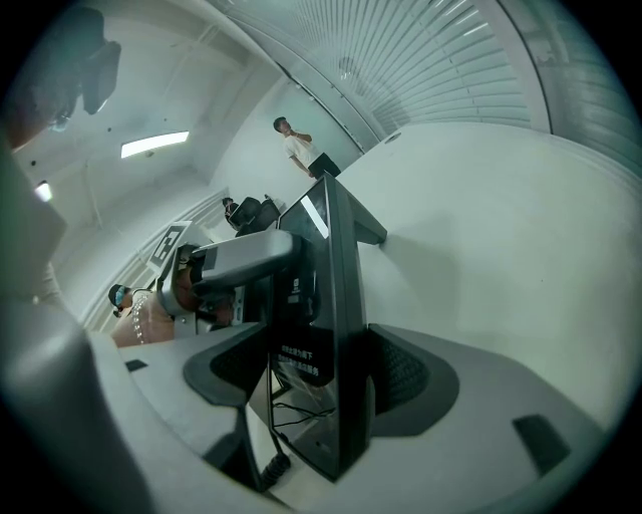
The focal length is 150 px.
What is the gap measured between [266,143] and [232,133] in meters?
0.87

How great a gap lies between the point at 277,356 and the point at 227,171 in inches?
169.37

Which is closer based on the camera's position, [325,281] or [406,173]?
[325,281]

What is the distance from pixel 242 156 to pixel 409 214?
3965mm

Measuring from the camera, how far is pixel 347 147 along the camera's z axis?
274.7cm

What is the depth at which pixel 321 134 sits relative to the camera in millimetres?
2607

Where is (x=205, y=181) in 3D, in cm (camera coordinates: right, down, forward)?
(-311.4, -190.1, 323.6)

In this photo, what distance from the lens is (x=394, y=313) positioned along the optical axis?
0.13 metres

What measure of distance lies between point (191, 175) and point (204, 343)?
4.84 meters

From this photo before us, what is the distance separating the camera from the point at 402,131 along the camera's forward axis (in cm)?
43.6

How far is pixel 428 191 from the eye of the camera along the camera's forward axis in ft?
0.60

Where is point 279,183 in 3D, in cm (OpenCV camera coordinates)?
(-99.7, -162.3, 330.4)

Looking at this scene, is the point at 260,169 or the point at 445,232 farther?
the point at 260,169

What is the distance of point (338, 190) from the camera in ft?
0.40

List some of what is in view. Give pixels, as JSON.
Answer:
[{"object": "black coiled cord", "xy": [268, 470]}]

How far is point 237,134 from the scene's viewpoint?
2.58 m

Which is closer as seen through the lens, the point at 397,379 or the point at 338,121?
the point at 397,379

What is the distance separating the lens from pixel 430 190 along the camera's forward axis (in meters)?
0.18
